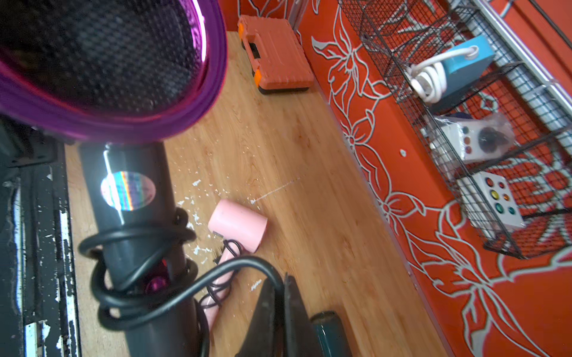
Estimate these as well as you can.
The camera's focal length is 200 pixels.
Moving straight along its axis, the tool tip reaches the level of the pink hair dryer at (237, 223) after 254 millimeters.
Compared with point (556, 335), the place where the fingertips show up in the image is higher.
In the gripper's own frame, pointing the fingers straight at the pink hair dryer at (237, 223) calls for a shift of 88 millimeters to the left and 174 millimeters down.
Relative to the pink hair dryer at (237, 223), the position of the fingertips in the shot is lower.
